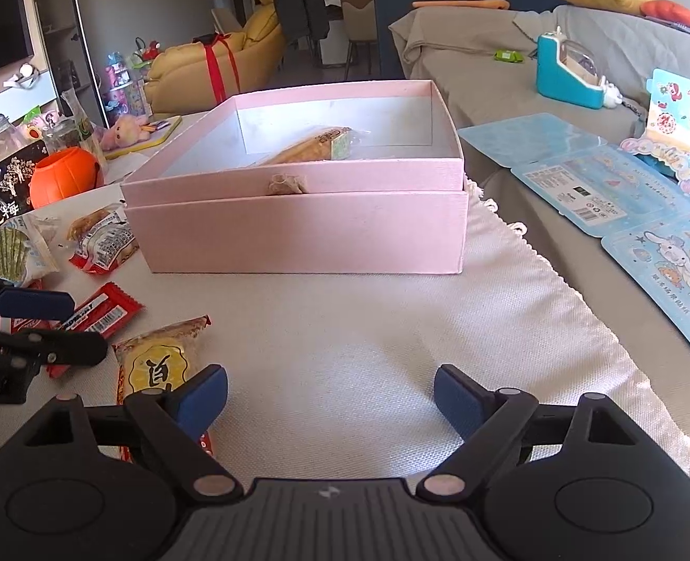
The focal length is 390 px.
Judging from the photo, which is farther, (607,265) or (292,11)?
(292,11)

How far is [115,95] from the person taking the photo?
2.500 m

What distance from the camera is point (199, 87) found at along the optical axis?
1545 mm

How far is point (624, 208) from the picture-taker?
1.296 ft

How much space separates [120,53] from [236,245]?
354.0 centimetres

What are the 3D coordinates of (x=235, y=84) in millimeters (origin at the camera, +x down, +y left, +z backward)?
(-917, 502, -1611)

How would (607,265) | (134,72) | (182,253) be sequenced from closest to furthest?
(182,253) → (607,265) → (134,72)

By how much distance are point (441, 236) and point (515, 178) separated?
1.290 feet

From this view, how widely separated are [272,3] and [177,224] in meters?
1.833

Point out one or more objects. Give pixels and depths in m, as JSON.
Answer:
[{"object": "worktop", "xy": [377, 339], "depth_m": 0.182}, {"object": "yellow armchair", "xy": [220, 62], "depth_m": 1.501}, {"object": "grey sofa", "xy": [508, 77], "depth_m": 0.936}, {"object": "orange pumpkin pot", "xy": [65, 177], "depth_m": 0.528}]

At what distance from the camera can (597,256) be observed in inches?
13.76

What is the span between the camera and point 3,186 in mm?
538

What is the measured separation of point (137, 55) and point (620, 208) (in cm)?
384.6

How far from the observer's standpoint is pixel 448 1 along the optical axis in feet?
4.362

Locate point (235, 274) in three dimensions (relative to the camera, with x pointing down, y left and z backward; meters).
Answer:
(-0.004, 0.066, -0.232)

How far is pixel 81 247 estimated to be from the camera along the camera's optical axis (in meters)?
0.267

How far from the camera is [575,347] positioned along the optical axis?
15.9 cm

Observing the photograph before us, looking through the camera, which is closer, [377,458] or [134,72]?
[377,458]
